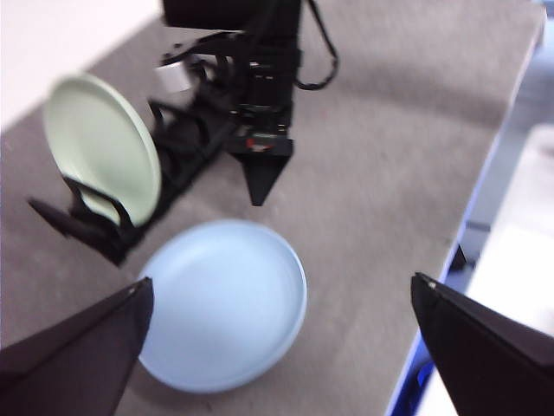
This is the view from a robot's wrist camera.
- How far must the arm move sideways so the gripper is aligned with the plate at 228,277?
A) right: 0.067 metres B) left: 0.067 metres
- B
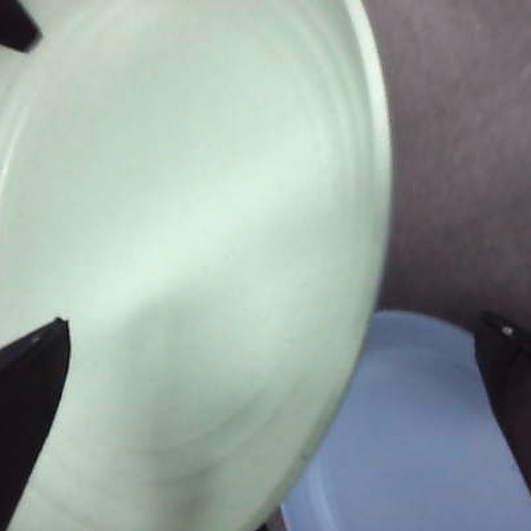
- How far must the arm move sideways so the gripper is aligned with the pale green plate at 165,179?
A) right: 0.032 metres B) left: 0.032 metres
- B
